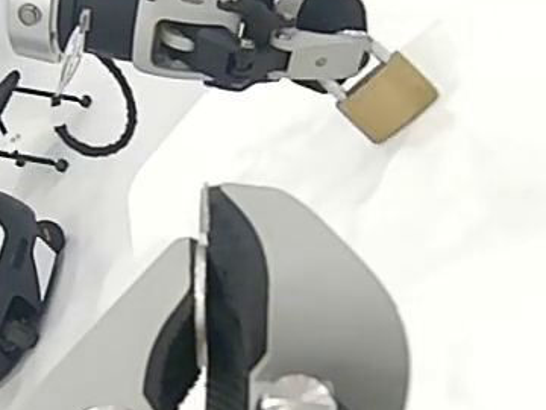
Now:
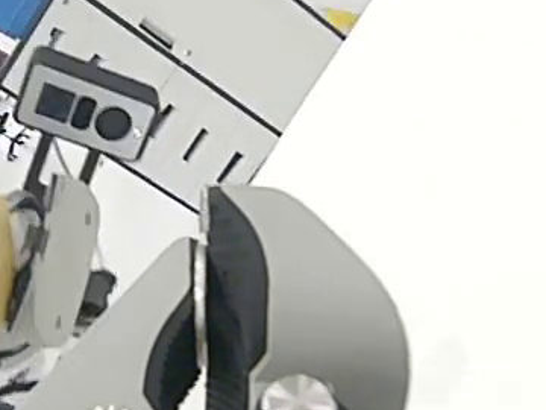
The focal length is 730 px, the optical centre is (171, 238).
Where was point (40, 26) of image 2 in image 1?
out of view
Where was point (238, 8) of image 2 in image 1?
out of view
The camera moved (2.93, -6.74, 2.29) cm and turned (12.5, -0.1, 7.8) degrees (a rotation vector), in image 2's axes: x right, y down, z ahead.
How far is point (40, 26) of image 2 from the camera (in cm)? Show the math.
Same point in image 1: out of view, so can't triangulate
Depth ~ 193.9 cm
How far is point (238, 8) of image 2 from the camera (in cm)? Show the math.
Same point in image 1: out of view, so can't triangulate
Depth ~ 201.9 cm
